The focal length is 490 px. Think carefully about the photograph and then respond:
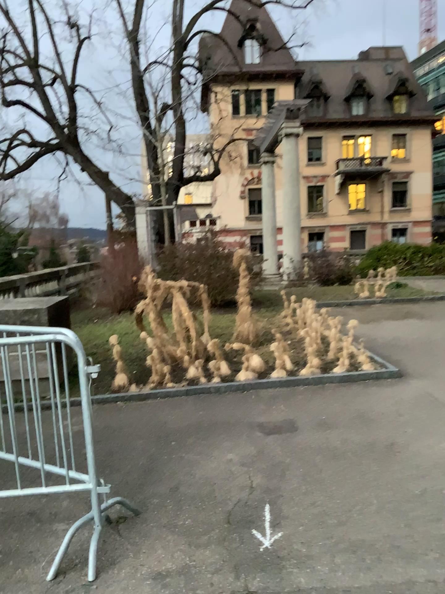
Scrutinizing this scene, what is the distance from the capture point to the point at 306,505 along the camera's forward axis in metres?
2.80

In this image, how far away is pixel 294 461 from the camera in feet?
11.1

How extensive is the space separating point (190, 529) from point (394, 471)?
4.43ft

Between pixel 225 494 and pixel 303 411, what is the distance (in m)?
1.63

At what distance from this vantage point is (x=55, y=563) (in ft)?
7.89

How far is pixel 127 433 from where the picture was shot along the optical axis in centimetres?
410

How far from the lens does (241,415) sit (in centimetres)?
443

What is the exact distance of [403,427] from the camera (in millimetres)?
3830

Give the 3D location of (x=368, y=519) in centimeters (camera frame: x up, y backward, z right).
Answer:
(-121, -260, 78)

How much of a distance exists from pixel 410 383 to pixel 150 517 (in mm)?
3213

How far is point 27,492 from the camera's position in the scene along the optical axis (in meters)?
2.50

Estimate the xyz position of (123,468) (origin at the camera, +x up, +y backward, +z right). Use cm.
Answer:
(-124, -343, -69)

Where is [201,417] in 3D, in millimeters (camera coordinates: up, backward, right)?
(-1138, -4410, -178)

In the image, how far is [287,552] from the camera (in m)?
2.40

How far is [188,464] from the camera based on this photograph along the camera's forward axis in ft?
11.3
